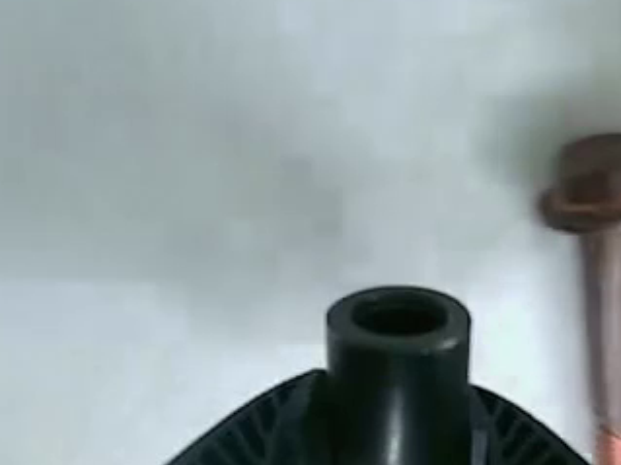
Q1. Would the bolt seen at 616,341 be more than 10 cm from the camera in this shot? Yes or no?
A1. Yes.

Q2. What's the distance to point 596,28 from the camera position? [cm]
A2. Roughly 12.5 cm.

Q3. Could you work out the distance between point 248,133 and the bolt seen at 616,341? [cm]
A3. Roughly 6.6 cm.

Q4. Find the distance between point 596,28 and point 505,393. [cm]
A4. Roughly 6.3 cm.

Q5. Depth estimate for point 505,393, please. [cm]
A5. Roughly 14.8 cm.

